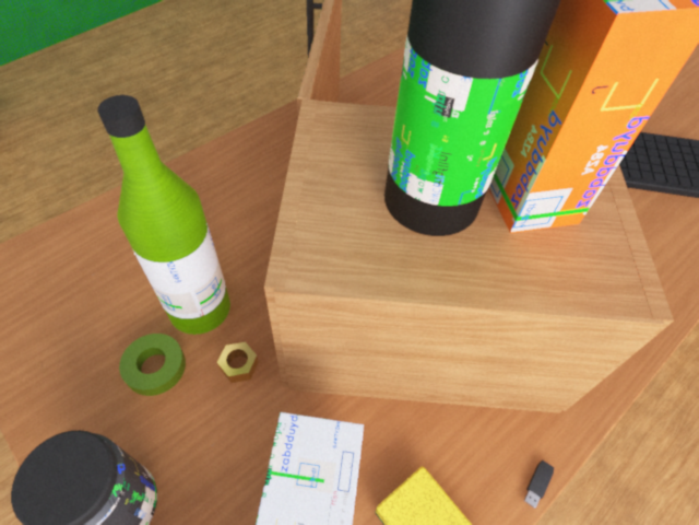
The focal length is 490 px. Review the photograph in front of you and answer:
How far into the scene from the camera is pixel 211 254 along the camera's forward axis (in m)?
0.519

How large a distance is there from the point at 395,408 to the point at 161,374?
264mm

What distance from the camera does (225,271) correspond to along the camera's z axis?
2.139 ft

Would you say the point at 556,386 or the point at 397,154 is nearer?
the point at 397,154

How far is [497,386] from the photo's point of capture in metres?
0.512

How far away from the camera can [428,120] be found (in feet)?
1.111

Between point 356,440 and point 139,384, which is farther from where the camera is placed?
point 139,384

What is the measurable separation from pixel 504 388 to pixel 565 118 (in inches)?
11.51

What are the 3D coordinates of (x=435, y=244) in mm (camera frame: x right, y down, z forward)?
(74, -15, 424)

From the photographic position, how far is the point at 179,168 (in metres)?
0.757

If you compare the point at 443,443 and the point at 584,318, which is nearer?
the point at 584,318

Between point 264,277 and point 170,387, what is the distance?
17.8 cm

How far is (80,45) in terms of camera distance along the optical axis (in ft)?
7.574

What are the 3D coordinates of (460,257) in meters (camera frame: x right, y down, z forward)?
(0.094, -0.004, 0.417)

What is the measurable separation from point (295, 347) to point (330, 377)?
0.076 metres

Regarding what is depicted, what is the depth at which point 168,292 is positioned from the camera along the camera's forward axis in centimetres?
52.0

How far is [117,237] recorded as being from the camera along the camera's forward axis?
2.219 ft
